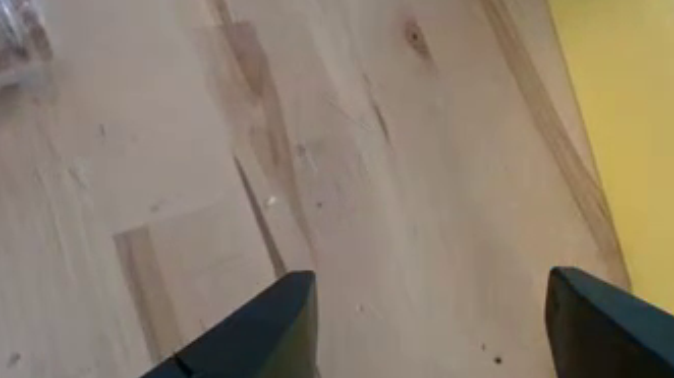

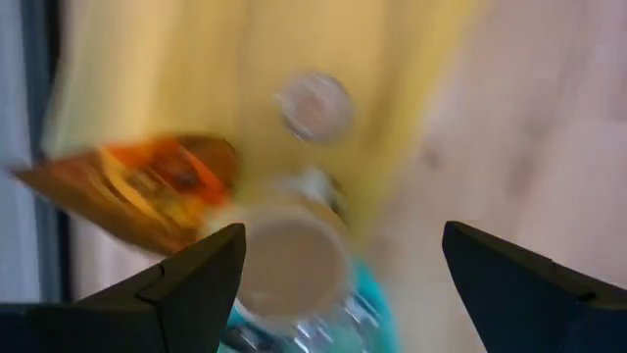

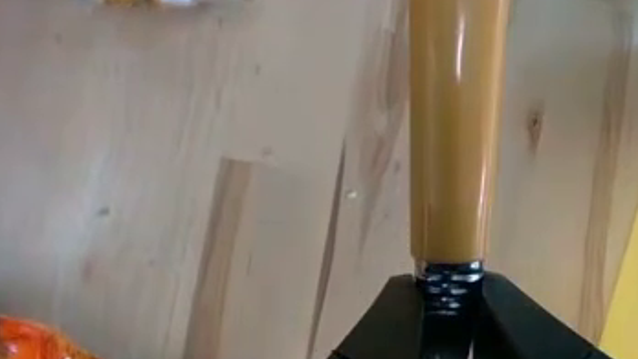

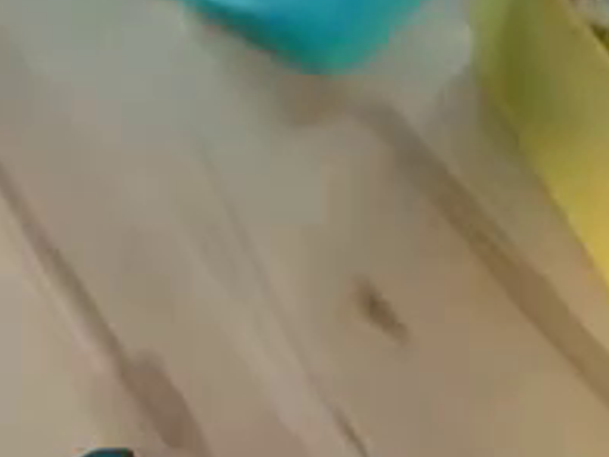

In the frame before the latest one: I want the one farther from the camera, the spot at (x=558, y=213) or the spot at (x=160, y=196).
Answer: the spot at (x=558, y=213)
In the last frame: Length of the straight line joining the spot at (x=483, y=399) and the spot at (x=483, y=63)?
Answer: 4.7 inches
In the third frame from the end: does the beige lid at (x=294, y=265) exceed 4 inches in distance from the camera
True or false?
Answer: true
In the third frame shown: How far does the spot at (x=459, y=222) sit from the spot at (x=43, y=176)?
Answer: 6.3 inches
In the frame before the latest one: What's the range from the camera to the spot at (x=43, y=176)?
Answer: 8.2 inches
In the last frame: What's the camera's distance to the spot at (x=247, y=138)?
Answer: 12.9 inches
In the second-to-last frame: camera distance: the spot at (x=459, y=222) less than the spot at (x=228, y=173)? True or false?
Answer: true
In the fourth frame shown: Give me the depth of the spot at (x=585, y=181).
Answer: 11.3 inches
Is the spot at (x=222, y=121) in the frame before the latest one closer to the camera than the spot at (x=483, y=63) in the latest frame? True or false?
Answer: true
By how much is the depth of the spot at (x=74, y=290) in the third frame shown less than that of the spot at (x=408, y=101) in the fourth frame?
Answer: 5.2 inches
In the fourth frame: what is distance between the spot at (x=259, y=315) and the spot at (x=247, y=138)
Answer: 2.6 inches
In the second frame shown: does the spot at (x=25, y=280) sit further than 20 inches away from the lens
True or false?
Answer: false
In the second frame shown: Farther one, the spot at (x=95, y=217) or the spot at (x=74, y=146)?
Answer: the spot at (x=74, y=146)
